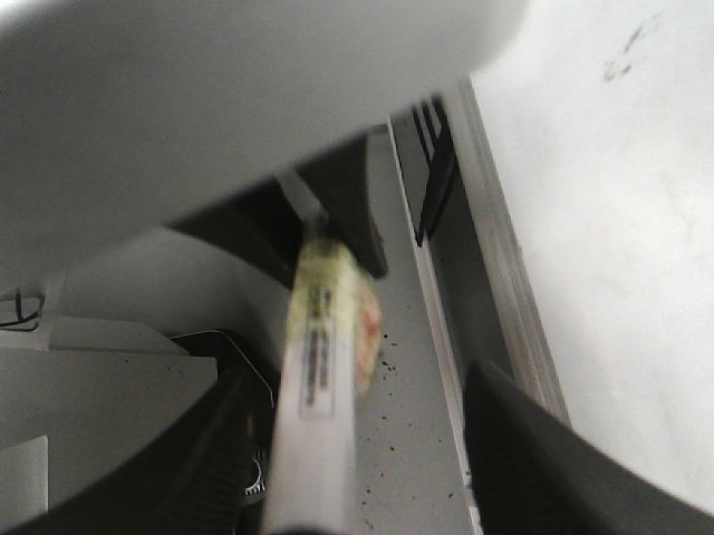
[request] How much extra depth does point (237, 241) have over point (337, 371)?
[1] 3.3 cm [2] 2.2 cm
[reply] 1
[request] Measure the straight-line distance from point (73, 447) to the marker at (318, 424).
[1] 16.0 cm [2] 30.0 cm [3] 56.2 cm [4] 8.5 cm
[reply] 3
[request] What is the direct line distance between point (220, 208) and point (337, 371)?
[1] 2.4 cm [2] 5.0 cm
[reply] 2
[request] Where along the depth axis is point (565, 208), counting from the camera?
[1] 25.8 cm [2] 36.2 cm
[reply] 1
[request] I need to know which is nearer the camera, point (220, 208) or the marker at (318, 424).
[1] point (220, 208) [2] the marker at (318, 424)
[reply] 2
